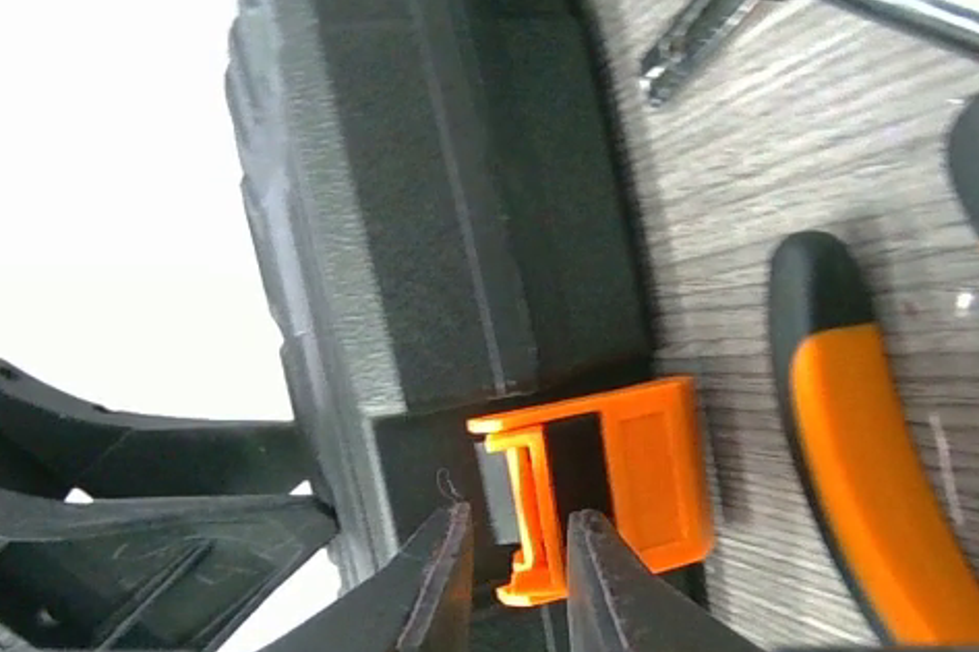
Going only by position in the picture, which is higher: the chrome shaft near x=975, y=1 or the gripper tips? the chrome shaft near x=975, y=1
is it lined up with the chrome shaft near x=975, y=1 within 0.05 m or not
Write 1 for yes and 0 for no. 0
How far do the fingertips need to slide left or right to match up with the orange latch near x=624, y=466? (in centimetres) right: 2.0 cm
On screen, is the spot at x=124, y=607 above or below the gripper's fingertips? below
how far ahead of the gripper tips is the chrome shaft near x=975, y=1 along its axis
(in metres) 0.007 m
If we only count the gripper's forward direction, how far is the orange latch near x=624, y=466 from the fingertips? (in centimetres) 1.1 cm
